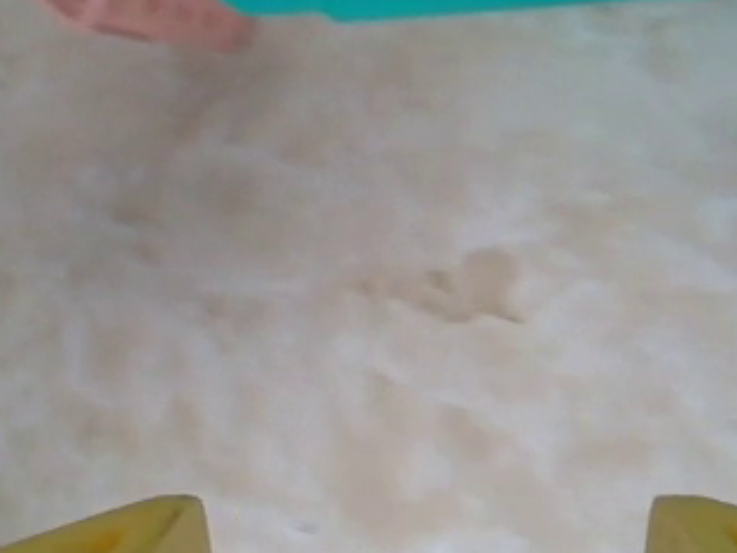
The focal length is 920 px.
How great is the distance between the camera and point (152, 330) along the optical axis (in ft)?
1.527

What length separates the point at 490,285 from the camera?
0.330m

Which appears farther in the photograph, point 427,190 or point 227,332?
point 227,332

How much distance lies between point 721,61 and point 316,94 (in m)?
0.179

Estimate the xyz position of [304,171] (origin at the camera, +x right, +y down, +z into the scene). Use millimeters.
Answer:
(-27, -46, 397)

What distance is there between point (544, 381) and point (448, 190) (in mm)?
80

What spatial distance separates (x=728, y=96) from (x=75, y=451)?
0.383 meters

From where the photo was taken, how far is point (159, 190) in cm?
46.7

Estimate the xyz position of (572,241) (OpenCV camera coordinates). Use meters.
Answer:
(0.069, -0.012, 0.308)

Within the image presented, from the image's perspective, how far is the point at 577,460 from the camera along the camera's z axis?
305 millimetres

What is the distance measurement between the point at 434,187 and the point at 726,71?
0.118 metres

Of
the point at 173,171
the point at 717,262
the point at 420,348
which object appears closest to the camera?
the point at 717,262

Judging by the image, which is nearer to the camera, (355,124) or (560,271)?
(560,271)

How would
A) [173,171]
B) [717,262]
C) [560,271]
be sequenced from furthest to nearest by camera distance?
1. [173,171]
2. [560,271]
3. [717,262]

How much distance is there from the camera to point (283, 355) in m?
0.401

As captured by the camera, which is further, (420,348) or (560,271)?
(420,348)

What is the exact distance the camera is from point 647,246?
0.290 metres

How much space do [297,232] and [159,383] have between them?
0.382 ft

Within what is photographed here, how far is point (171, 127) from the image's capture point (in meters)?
0.464

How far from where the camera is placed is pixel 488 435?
329 millimetres

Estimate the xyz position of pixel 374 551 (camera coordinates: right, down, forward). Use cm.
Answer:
(0.3, 10.5, 36.3)

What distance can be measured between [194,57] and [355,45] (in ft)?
0.359

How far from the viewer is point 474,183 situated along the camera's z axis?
336mm
